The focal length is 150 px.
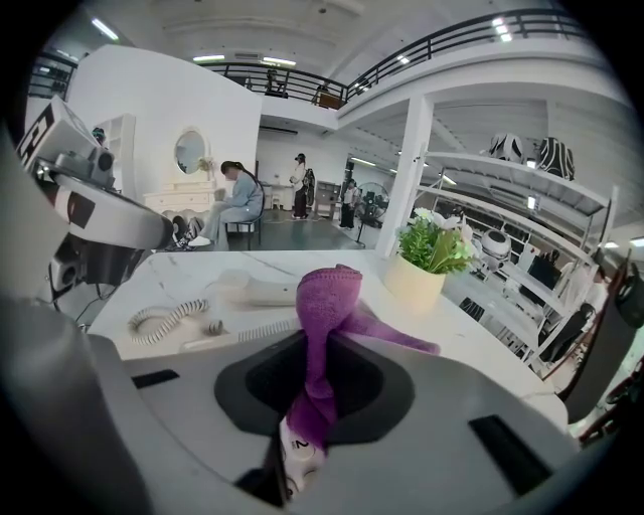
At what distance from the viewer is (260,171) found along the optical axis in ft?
12.25

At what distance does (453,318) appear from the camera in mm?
244

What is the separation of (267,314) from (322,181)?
4992mm

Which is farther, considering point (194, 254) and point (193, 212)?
point (193, 212)

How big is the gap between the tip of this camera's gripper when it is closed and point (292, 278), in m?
0.21

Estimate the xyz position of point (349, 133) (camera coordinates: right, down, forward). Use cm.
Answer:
(78.5, -331.3, 342.5)

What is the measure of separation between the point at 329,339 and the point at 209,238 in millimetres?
1930

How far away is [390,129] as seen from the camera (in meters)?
2.75

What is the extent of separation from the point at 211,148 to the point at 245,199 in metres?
0.96

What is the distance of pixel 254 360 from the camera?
2.46 inches

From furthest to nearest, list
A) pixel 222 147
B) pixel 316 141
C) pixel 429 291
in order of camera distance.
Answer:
pixel 316 141 → pixel 222 147 → pixel 429 291

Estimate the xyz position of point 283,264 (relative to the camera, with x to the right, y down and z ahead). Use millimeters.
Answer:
(-89, 21, 352)

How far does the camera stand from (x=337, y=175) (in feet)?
15.15

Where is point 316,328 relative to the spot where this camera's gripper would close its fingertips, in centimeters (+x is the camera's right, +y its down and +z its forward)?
(0.4, -0.3, -0.9)

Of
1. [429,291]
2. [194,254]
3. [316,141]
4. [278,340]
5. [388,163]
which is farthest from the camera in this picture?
[388,163]

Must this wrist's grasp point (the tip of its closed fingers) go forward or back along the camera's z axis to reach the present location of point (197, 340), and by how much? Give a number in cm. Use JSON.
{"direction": "forward", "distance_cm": 3.0}

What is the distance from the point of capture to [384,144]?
3.75m

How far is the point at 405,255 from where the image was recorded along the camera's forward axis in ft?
0.97

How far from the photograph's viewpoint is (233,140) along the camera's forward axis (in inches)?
61.25

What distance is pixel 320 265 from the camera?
374 millimetres

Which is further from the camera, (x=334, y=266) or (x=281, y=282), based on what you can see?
(x=334, y=266)

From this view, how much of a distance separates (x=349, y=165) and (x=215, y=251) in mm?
5258

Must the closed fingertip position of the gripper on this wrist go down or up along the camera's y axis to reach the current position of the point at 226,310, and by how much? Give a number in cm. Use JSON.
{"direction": "down", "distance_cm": 2.6}

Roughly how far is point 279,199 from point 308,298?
4602 mm

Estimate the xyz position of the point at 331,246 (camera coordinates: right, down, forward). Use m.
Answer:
(0.198, -0.155, 2.763)

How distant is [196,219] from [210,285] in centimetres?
221.0
